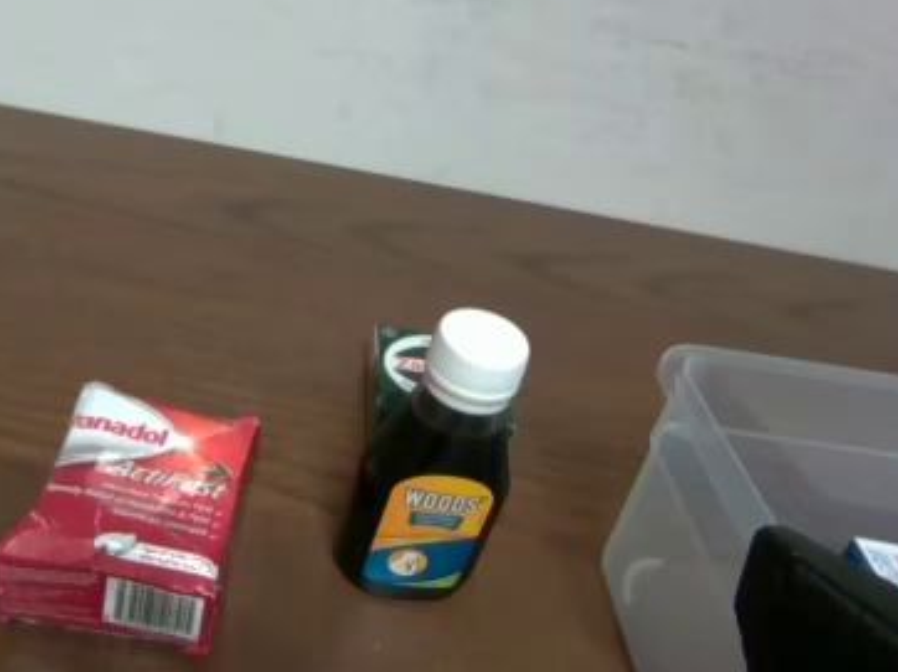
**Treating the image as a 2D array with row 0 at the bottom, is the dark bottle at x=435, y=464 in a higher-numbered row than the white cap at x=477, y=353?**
No

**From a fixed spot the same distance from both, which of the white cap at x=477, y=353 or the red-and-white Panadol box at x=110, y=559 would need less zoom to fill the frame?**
The red-and-white Panadol box

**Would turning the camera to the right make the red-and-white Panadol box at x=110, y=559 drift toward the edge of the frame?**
Yes

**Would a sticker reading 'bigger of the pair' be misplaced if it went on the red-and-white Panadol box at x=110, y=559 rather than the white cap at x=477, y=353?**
No

